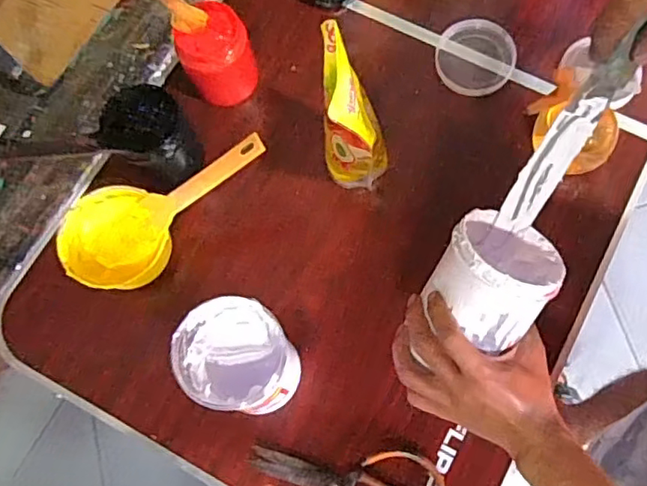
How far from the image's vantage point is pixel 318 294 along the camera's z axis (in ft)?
2.232

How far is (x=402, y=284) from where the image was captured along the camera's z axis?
68.6cm

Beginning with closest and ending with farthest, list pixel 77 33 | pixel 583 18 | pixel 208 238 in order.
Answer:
pixel 208 238 < pixel 583 18 < pixel 77 33

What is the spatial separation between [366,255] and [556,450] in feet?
1.052

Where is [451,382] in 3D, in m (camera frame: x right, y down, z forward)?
(0.108, 0.117, 0.477)

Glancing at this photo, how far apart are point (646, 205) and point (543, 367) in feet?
3.645

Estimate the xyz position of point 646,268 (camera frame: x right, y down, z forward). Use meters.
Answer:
(0.782, 0.061, 1.350)

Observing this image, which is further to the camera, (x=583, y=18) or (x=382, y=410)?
(x=583, y=18)

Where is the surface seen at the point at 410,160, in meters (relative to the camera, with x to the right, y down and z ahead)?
(0.109, -0.102, 0.717)

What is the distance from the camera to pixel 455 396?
477 mm

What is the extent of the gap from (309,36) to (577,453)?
58.8 centimetres

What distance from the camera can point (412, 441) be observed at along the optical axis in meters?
0.606

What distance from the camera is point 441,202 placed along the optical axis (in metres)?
0.704

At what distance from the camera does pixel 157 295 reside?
671mm

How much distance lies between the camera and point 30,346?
2.169ft

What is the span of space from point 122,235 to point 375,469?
14.59 inches

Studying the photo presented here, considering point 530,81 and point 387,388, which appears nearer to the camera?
point 387,388

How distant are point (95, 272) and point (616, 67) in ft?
1.789

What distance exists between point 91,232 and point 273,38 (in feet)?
1.095

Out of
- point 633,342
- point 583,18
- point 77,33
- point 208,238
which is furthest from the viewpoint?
point 77,33

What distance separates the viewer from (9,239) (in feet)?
4.425

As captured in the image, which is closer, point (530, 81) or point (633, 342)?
point (530, 81)

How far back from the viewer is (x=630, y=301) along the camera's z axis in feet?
4.343
